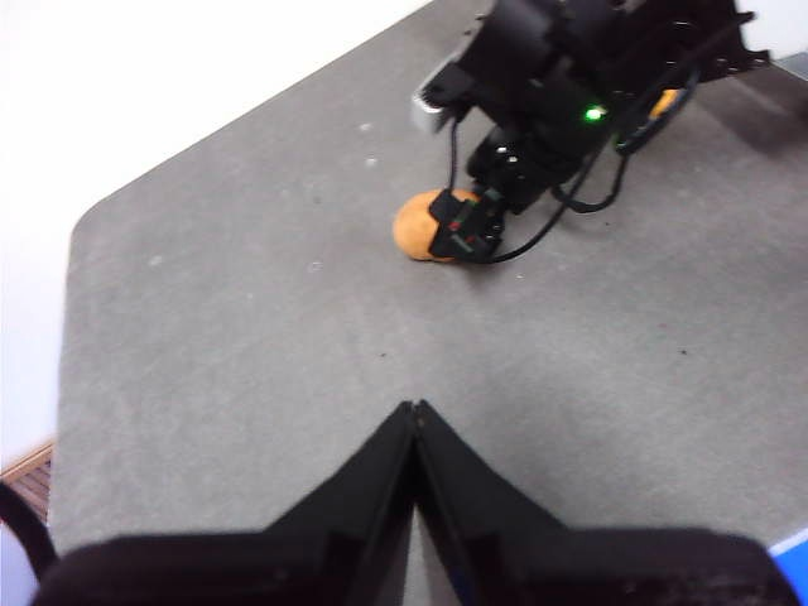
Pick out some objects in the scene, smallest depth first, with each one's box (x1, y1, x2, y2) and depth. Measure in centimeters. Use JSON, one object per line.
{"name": "yellow object", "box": [649, 88, 679, 119], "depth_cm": 37.7}
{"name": "yellow object", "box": [393, 189, 477, 261], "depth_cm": 50.2}

